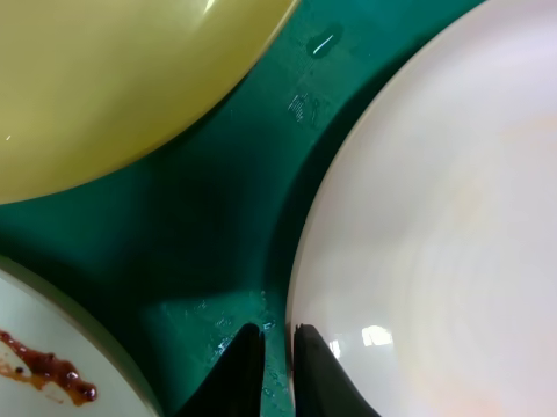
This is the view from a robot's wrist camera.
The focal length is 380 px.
Q: Estimate how far from the lens point (x=176, y=353) is.
A: Roughly 11.4 centimetres
Q: How far is point (x=55, y=364) from where the picture was taken?
A: Roughly 10.7 centimetres
Q: Measure how far point (x=55, y=364) and point (x=426, y=225) are from each other.
A: Roughly 11.6 centimetres
